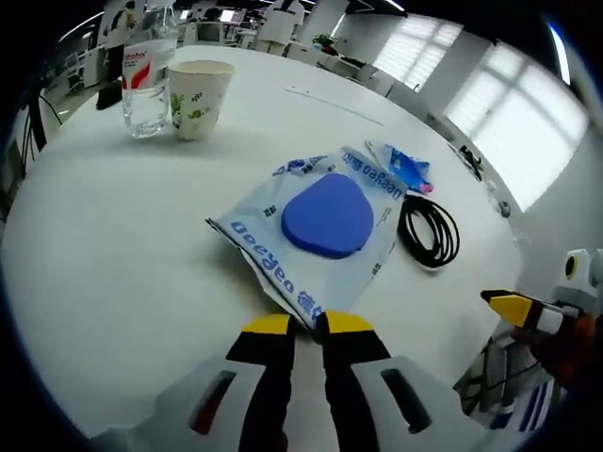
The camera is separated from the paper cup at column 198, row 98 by 5.3 inches.
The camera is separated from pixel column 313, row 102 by 14.7 inches.
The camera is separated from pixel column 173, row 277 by 4.2 inches.
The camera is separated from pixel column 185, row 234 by 4.9 inches.
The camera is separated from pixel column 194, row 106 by 5.6 inches.
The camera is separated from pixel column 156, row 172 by 5.6 inches.
